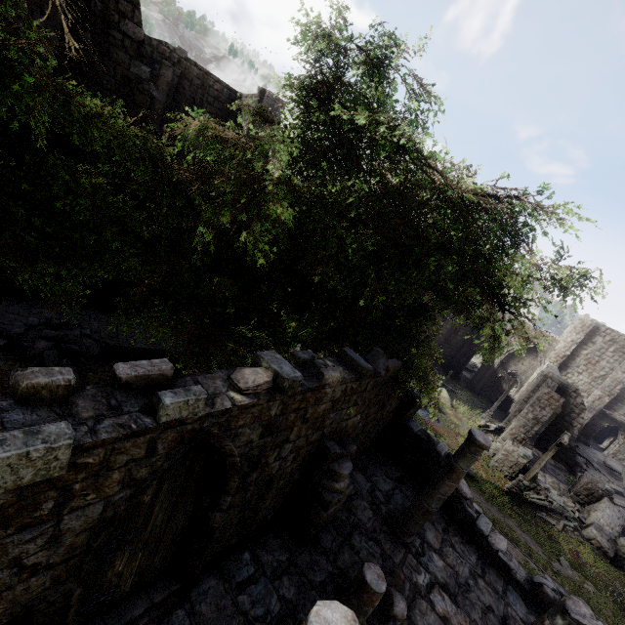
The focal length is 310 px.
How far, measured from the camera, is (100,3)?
10312 millimetres

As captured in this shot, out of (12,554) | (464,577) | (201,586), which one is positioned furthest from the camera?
(464,577)

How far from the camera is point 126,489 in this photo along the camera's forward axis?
3416mm

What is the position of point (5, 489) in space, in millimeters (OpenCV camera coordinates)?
(-2344, 1353, 2385)

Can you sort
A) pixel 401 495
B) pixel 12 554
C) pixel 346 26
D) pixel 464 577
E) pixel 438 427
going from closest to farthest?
1. pixel 12 554
2. pixel 346 26
3. pixel 464 577
4. pixel 401 495
5. pixel 438 427

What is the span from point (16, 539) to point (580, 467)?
34.7m

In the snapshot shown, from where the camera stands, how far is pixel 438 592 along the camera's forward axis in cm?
827

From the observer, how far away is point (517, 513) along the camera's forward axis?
1673cm

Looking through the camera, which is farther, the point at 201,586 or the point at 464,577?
the point at 464,577

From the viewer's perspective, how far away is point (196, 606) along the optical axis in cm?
571

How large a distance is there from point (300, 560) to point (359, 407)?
12.5 ft

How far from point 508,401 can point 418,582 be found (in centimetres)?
3499

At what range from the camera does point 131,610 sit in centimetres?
520

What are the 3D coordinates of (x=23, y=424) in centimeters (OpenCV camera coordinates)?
(-241, 93, 261)

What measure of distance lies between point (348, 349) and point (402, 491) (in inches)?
276

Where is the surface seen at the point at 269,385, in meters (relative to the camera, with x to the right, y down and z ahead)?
(-0.64, 1.08, 4.62)

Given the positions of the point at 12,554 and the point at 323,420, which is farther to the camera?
the point at 323,420

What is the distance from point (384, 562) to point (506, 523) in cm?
1097

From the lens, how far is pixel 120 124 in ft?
20.2

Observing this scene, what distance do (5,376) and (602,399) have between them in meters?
45.1

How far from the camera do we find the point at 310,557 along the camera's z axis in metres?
7.57

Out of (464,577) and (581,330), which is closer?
(464,577)

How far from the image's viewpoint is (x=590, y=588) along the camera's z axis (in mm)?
13906
